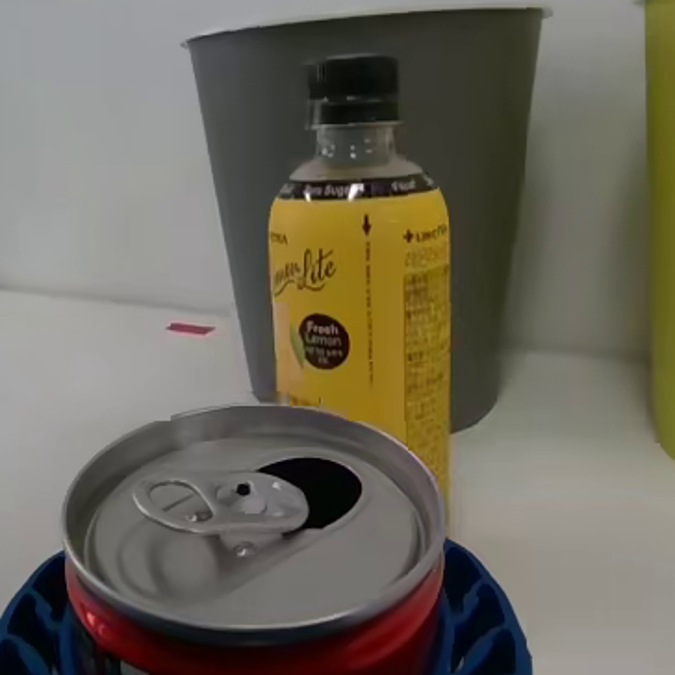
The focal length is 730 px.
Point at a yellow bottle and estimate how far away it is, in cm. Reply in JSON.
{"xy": [356, 254], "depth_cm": 23.2}
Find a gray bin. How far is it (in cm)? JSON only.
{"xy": [464, 93], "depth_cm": 34.2}
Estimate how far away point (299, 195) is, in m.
0.24
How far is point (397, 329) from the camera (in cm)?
23.9
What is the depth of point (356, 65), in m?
0.23
